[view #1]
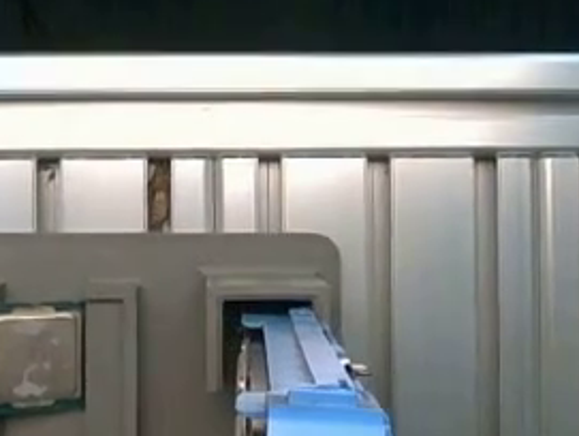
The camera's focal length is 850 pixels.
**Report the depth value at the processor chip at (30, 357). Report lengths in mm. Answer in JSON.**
{"estimate_mm": 286}

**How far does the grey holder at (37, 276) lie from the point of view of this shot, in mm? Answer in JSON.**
{"estimate_mm": 293}

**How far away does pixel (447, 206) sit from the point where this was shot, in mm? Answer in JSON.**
{"estimate_mm": 314}

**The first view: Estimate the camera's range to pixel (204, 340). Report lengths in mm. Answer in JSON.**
{"estimate_mm": 300}

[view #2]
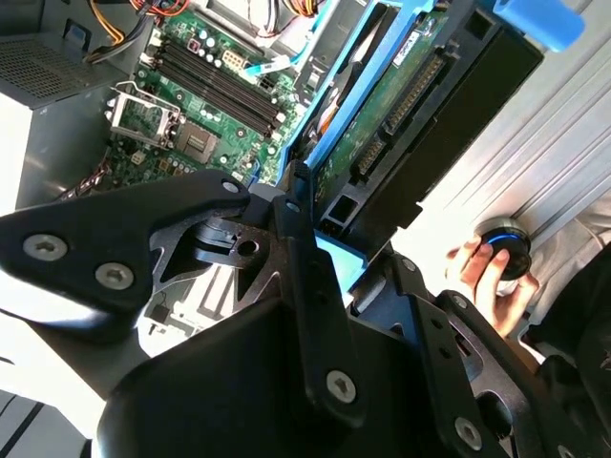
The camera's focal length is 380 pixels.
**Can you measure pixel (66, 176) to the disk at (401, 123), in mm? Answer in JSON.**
{"estimate_mm": 391}

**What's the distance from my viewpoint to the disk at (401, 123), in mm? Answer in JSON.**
{"estimate_mm": 114}

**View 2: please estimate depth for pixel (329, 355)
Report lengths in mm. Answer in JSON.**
{"estimate_mm": 71}

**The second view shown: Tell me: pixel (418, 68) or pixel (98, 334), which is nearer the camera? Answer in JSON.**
{"estimate": "pixel (98, 334)"}

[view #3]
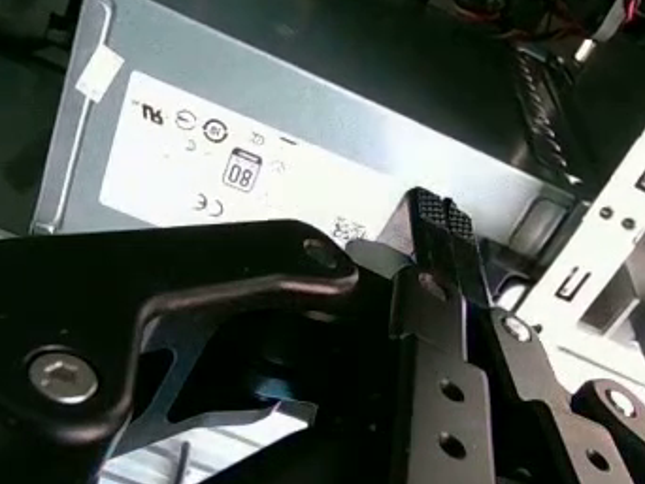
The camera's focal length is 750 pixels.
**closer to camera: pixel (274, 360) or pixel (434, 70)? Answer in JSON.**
{"estimate": "pixel (274, 360)"}

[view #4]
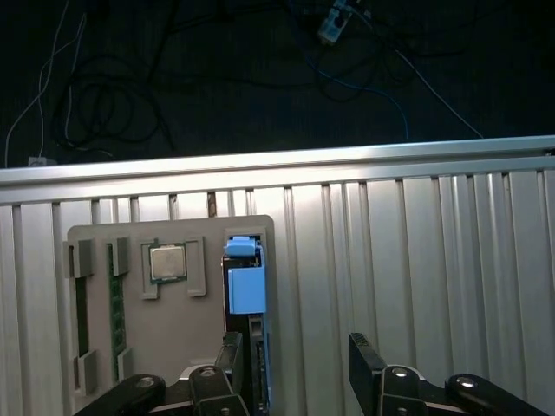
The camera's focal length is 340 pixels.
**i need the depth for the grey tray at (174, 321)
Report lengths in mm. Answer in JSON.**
{"estimate_mm": 342}

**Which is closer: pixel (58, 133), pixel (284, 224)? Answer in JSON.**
{"estimate": "pixel (284, 224)"}

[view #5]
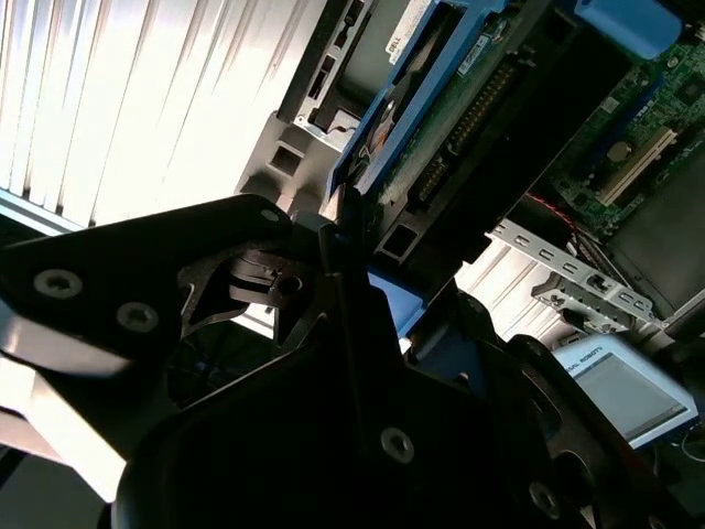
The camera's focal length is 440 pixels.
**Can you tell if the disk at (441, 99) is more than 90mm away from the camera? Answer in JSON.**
{"estimate": true}

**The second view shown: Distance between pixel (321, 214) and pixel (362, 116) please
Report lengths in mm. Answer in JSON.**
{"estimate_mm": 38}

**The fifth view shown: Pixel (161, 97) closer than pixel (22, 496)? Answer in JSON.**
{"estimate": true}

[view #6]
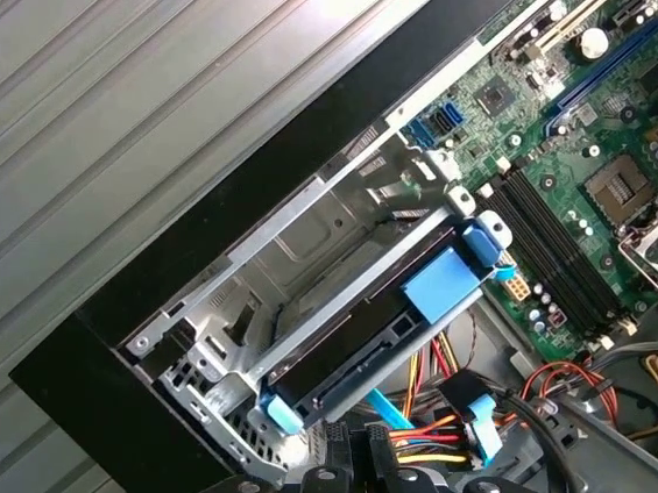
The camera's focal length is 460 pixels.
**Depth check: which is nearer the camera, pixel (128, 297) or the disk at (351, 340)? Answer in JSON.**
{"estimate": "pixel (128, 297)"}

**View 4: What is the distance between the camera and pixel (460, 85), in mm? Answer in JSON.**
{"estimate_mm": 1233}

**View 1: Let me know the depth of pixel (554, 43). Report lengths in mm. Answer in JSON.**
{"estimate_mm": 1171}

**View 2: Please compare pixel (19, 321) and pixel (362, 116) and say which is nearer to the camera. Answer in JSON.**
{"estimate": "pixel (19, 321)"}

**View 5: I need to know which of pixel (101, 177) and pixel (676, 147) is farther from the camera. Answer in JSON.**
{"estimate": "pixel (101, 177)"}

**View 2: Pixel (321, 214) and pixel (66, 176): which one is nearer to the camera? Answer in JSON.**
{"estimate": "pixel (321, 214)"}

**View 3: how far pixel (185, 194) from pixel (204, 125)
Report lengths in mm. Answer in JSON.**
{"estimate_mm": 22}

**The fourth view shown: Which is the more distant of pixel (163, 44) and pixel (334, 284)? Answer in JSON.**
{"estimate": "pixel (163, 44)"}

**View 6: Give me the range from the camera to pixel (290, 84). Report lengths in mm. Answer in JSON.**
{"estimate_mm": 331}

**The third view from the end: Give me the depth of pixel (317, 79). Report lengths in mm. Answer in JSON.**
{"estimate_mm": 1212}

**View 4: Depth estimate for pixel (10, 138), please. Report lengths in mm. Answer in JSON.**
{"estimate_mm": 1170}

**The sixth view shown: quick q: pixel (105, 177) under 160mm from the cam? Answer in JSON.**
{"estimate": false}

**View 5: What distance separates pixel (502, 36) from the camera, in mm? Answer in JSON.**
{"estimate_mm": 104}

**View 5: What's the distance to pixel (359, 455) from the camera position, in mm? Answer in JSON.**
{"estimate_mm": 65}

